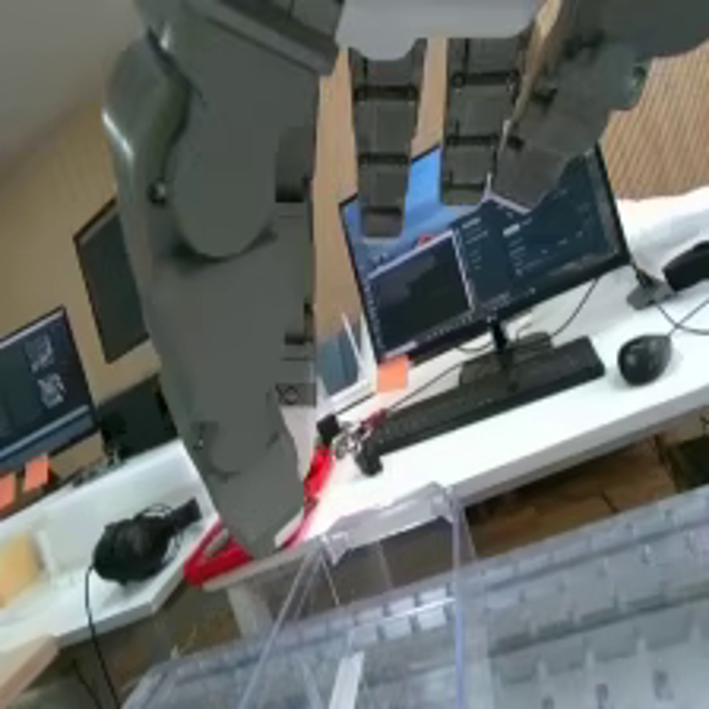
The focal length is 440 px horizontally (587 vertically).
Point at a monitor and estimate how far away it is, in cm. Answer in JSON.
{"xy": [428, 289], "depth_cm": 97.6}
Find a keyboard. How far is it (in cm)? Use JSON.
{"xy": [555, 371], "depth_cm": 73.7}
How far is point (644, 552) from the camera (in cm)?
26.2
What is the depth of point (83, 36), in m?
2.52
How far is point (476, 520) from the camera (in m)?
1.91
